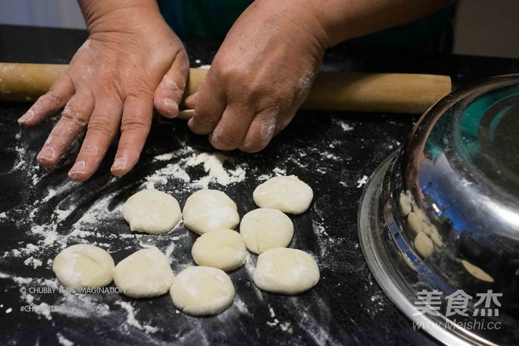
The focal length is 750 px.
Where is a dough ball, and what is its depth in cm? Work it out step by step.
Location: (285, 271)
Opposite edges: (254, 270), (318, 272)
Apparent size = √((318 − 254)² + (272 − 270)²) = 64 px
True size ≈ 5.0 cm
Distance from the camera = focal length × true size / apparent size = 750 × 5.0 / 64 = 58.6 cm
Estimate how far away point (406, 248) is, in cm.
57.7
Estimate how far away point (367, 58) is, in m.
0.820
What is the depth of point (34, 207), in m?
0.638
